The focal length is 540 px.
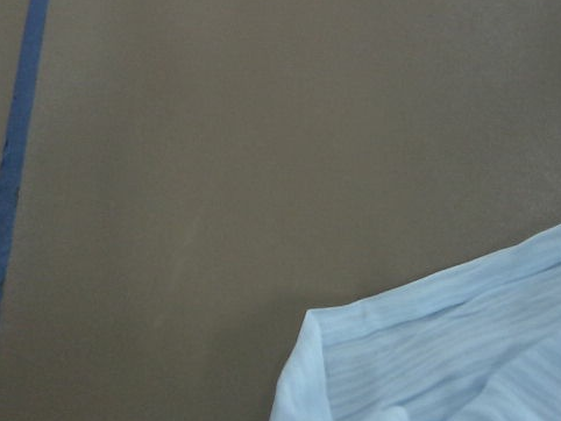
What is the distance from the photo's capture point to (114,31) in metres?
0.264

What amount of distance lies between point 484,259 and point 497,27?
0.375 feet

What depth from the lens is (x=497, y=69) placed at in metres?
0.236

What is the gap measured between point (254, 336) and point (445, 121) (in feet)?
0.393

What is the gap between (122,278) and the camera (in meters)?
0.215

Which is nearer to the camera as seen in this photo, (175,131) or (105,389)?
(105,389)

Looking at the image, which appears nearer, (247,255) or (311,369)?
(311,369)

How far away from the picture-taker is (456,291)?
0.653 ft

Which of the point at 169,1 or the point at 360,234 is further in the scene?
the point at 169,1

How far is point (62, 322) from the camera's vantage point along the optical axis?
21.1 cm

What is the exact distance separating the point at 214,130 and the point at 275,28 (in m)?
0.061

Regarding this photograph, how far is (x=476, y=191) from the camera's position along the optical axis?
0.214 metres

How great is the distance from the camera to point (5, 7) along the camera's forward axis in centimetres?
27.8

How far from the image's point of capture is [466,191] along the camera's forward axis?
0.705 feet

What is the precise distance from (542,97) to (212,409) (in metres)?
0.186

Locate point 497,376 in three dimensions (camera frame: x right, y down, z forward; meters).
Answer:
(0.074, 0.056, 0.180)

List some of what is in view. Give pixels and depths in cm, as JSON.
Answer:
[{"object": "shirt", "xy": [524, 372], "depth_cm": 17.9}]

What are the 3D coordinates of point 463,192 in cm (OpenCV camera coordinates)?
(7.4, -0.7, 21.5)
